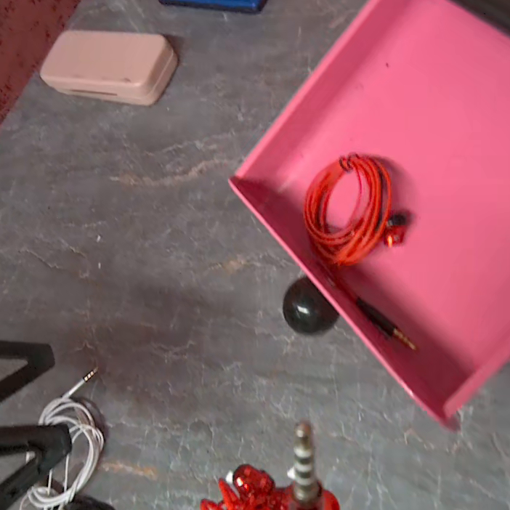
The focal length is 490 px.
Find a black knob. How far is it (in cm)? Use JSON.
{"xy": [308, 312], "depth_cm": 24.6}
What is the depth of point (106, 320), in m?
0.444
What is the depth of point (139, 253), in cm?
46.1
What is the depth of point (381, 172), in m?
0.258
